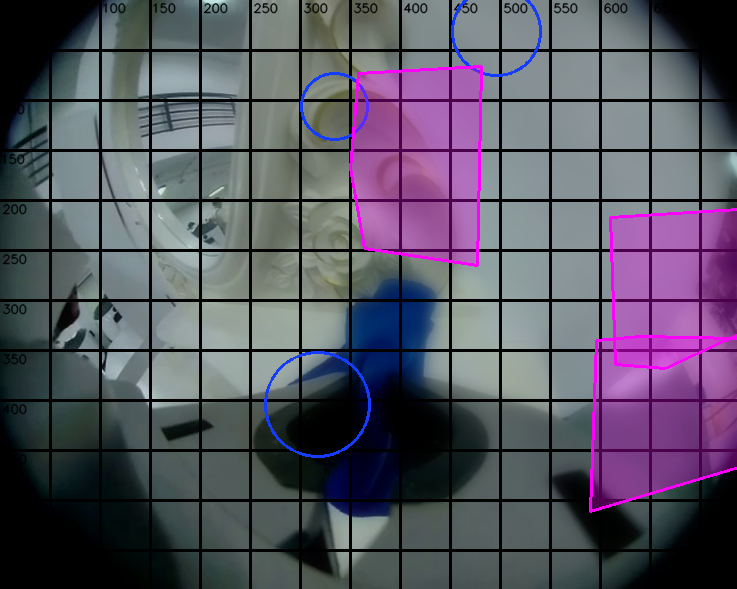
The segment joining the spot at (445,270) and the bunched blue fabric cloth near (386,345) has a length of 2.9 inches.
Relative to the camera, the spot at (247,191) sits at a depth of 4.7 inches.
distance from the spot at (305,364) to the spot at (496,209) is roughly 9.5 inches
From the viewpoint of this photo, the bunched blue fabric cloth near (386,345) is 3.9 inches away.
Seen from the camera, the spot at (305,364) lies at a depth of 6.7 inches.
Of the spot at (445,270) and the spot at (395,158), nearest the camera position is the spot at (395,158).
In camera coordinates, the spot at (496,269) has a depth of 6.3 inches.
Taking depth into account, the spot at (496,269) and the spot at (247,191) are 9.9 inches apart.
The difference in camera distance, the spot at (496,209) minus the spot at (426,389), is 2.0 inches.
